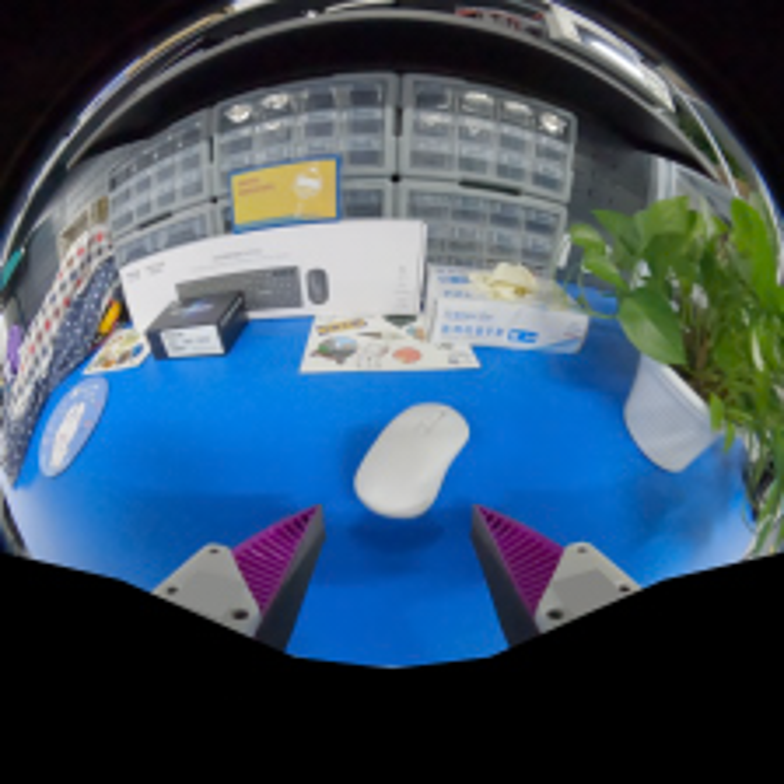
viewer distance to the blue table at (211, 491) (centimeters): 22.0
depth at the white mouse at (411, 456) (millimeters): 226
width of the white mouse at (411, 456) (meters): 0.060
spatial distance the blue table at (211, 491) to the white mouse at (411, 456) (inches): 6.9
